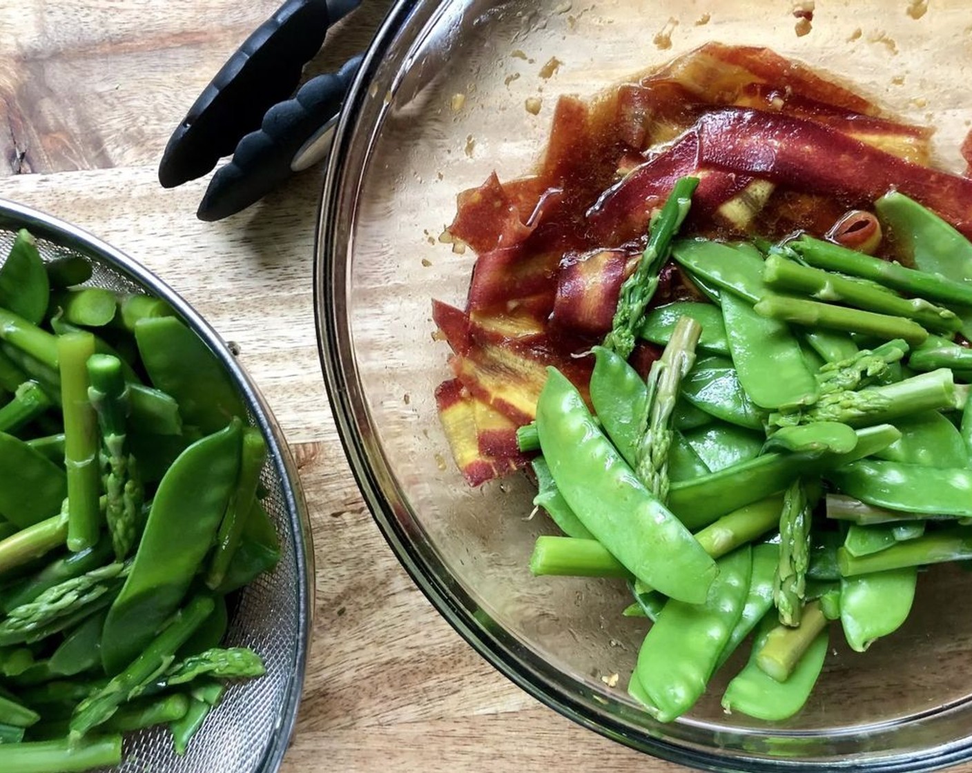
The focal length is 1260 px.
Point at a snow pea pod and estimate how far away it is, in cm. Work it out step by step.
Pixel: (173, 544)
Edge pixels: (109, 674), (235, 419)
Size in pixels = √((235 - 109)² + (674 - 419)²) = 284 px
True size ≈ 8.1 cm
Distance from the camera = focal length · true size / size in pixels = 1260 · 8.1 / 284 = 35.9 cm
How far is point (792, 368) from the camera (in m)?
0.35
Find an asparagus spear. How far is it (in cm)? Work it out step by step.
Pixel: (609, 566)
Edge pixels: (530, 568), (779, 520)
Size in pixels = √((779 - 530)² + (568 - 520)²) = 254 px
True size ≈ 7.0 cm
Distance from the camera = focal length · true size / size in pixels = 1260 · 7.0 / 254 = 34.7 cm
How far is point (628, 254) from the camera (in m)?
0.37
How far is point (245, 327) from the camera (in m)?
0.40
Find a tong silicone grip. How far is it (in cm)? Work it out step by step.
Pixel: (276, 144)
Edge pixels: (204, 218), (362, 54)
Size in pixels = √((362 - 204)² + (218 - 54)²) = 228 px
True size ≈ 6.7 cm
Distance from the camera = focal length · true size / size in pixels = 1260 · 6.7 / 228 = 37.0 cm
